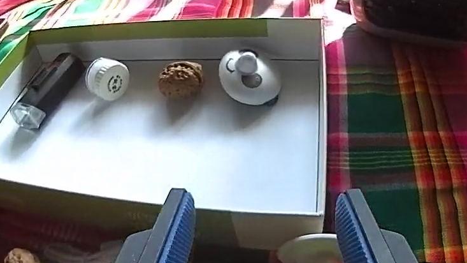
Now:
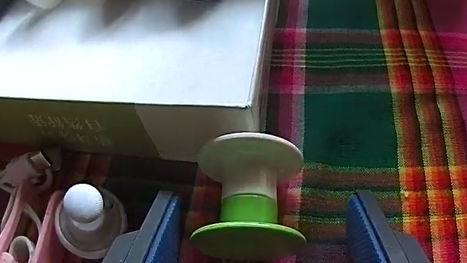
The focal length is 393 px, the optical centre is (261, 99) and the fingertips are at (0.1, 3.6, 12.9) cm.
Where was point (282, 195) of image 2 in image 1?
out of view
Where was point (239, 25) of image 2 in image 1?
[294, 132]
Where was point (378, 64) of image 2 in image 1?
[407, 164]
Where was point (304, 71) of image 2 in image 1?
[349, 172]
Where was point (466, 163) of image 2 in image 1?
out of view
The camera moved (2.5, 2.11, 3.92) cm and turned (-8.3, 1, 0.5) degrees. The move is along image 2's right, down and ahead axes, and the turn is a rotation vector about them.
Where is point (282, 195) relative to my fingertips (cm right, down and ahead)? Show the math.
Same point in image 1: out of view, so can't triangulate
Depth by eye ≈ 13.4 cm
Right of the camera = (x - centre x) × depth / focal length = (282 - 261) × 13.4 / 393 = 0.7 cm
Down from the camera = (y - centre y) × depth / focal length = (195 - 99) × 13.4 / 393 = 3.3 cm
Offset = (right, down, depth) - fingertips = (0.7, 3.3, 13.4) - (0.1, 3.6, 12.9) = (0.6, -0.3, 0.5) cm
Between the fingers? maybe
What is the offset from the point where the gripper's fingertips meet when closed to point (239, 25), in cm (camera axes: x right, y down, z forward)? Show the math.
Same point in image 1: (294, 132)
Lens distortion: small
Corrected for the turn = (294, 132) rotated by (8.3, -1, -0.5) degrees = (287, 75)
Disparity in y = 75 - 25 = 50 px
Pixels from centre = 75 - 99 = -24 px
Depth = (focal length × move down - pixels from centre × move ahead) / disparity = (393 × 2.11 - (-24) × 3.92) / 50 = (829.23 - (-94.08)) / 50 = 923.31 / 50 = 18.5 cm
Right of the camera = (x - centre x) × depth / focal length = (239 - 261) × 18.5 / 393 = -1.0 cm
Down from the camera = (y - centre y) × depth / focal length = (25 - 99) × 18.5 / 393 = -3.5 cm
Offset = (right, down, depth) - fingertips = (-1.0, -3.5, 18.5) - (0.1, 3.6, 12.9) = (-1.1, -7.1, 5.6) cm
Between the fingers? no
